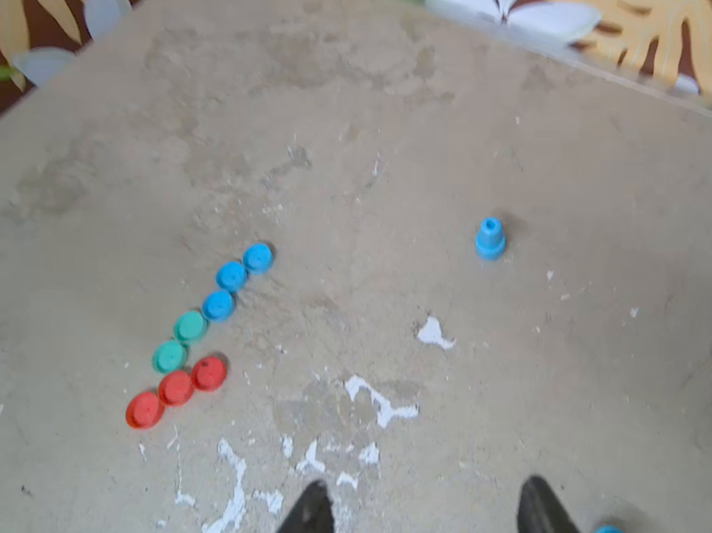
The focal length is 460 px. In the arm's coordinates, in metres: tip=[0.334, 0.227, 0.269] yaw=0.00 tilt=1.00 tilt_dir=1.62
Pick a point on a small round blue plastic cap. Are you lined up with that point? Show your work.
Small round blue plastic cap: pixel (230, 276)
Where the gripper would land, going straight down: (450, 526)
Error right in the image ≈ -0.194 m
Error up in the image ≈ 0.179 m
Image right, in the arm's axes = (cos(yaw), sin(yaw)) = (cos(0.00), sin(0.00)) = (1.000, 0.000)
Image up, in the arm's axes = (-sin(yaw), cos(yaw)) = (0.000, 1.000)
Move = error right · image right + error up · image up = -0.194 · (1.000, 0.000) + 0.179 · (0.000, 1.000) = (-0.194, 0.179) m
Goal = tip + move = (0.334, 0.227) + (-0.194, 0.179) = (0.140, 0.406) m
Length of the move = √((-0.194)² + 0.179²) = 0.264 m
Lined up (within 0.02 m)? 0.264 ≥ 0.02, so no
